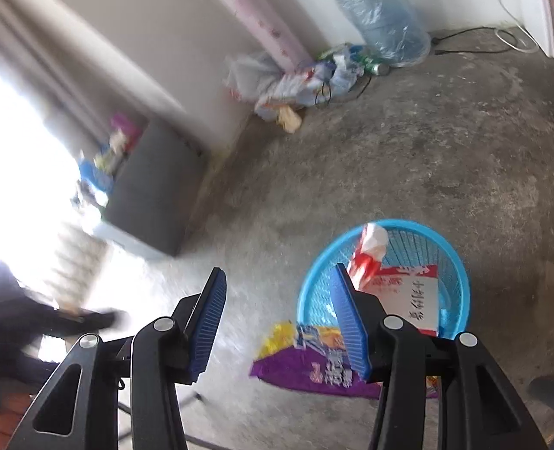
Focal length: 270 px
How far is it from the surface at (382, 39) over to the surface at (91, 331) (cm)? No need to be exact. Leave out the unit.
110

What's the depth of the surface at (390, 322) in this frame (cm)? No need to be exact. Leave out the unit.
7

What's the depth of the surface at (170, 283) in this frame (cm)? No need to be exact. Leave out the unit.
108

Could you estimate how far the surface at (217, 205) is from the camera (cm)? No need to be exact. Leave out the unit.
112

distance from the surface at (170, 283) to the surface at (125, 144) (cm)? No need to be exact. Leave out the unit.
68

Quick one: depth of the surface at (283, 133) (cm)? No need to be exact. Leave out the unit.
107

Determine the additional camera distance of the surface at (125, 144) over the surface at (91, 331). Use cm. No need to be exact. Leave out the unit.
92

